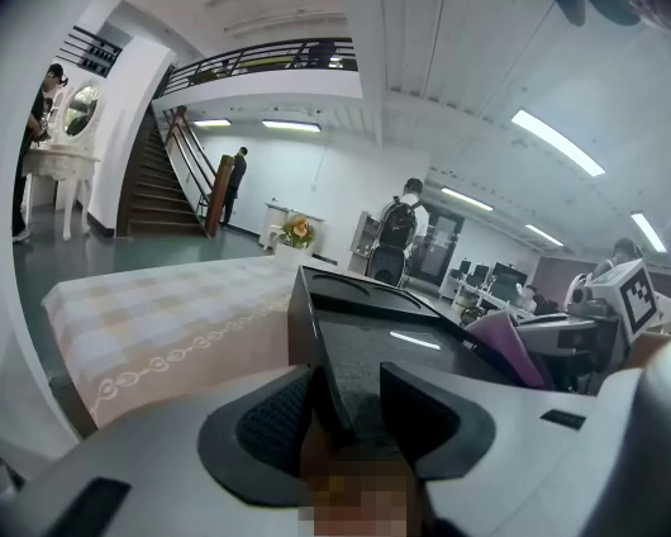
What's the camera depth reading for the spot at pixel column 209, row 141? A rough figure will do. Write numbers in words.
Thirteen feet.
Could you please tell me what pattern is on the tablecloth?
The tablecloth has a pale checked pattern, with a chain-like design near its edge.
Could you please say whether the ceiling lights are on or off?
They are on.
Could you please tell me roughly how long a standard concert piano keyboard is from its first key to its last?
A standard 88-key piano keyboard is about 1.2 metres long.
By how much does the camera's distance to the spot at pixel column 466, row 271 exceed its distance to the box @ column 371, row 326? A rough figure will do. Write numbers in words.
Thirteen feet.
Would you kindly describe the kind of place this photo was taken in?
It is a bright indoor room with white walls, ceiling lights, a staircase and an upper level with a railing.
